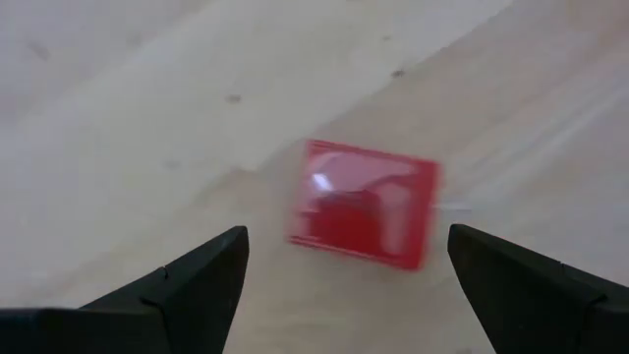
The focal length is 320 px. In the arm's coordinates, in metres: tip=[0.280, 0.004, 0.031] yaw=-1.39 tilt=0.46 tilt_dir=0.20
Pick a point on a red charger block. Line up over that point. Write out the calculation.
Red charger block: pixel (366, 197)
Going straight down, the gripper lands at: (338, 229)
Offset right in the picture ≈ 0.014 m
Offset up in the picture ≈ 0.017 m
Picture right, in the arm's axes = (cos(yaw), sin(yaw)) = (cos(-1.39), sin(-1.39)) = (0.180, -0.984)
Picture up, in the arm's axes = (-sin(yaw), cos(yaw)) = (0.984, 0.180)
Move = offset right × picture right + offset up × picture up = 0.014 × (0.180, -0.984) + 0.017 × (0.984, 0.180) = (0.019, -0.011) m
New position = tip + move = (0.280, 0.004) + (0.019, -0.011) = (0.299, -0.007) m
Distance to move = √(0.019² + (-0.011)²) = 0.022 m
Lined up before moving (within 0.02 m)? 0.022 ≥ 0.02, so no
